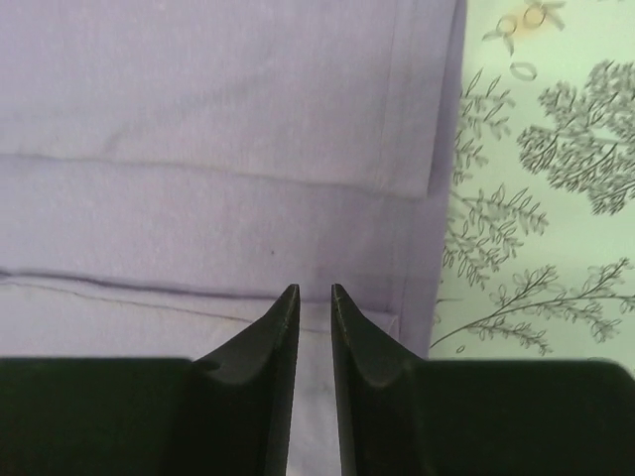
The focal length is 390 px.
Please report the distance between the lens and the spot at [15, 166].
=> 18.4 cm.
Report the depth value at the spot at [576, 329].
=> 15.7 cm.
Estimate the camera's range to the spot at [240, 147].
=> 15.8 cm.
